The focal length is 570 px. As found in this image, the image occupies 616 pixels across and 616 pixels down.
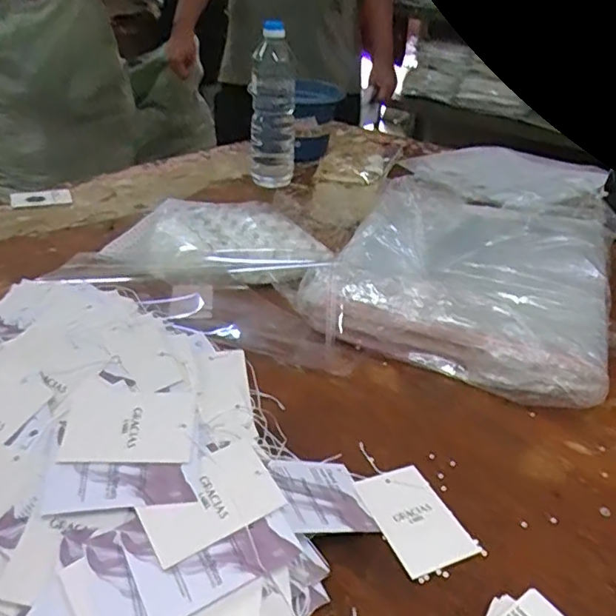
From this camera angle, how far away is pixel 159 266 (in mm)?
719

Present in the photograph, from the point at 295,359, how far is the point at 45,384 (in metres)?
0.26

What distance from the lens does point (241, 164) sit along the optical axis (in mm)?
1224

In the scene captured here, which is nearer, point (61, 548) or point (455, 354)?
point (61, 548)

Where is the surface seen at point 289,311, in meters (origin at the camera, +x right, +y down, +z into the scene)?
(-0.022, 0.004, 0.684)

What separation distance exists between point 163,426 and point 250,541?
10.7 cm

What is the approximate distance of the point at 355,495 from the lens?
0.45 m

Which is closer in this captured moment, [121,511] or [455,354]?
[121,511]

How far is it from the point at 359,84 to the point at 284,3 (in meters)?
0.29

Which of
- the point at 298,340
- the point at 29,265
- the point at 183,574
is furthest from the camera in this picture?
the point at 29,265

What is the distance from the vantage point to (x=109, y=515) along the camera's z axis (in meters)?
0.37

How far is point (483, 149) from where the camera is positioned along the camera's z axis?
113.6 centimetres

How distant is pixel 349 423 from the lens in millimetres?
529

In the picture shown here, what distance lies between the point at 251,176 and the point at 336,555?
804 millimetres

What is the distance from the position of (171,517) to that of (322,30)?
1488mm

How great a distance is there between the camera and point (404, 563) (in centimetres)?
40.5

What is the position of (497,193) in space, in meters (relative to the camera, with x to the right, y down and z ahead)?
(0.320, -0.193, 0.962)

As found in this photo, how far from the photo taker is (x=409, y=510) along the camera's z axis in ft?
1.46

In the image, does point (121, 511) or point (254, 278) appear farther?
point (254, 278)

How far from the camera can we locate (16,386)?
1.457ft

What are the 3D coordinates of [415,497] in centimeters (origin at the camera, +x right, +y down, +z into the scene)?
(8.6, 15.2, 45.7)

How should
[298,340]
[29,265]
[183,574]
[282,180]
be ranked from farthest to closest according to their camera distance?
[282,180] → [29,265] → [298,340] → [183,574]

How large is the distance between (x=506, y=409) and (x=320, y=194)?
45.6 centimetres
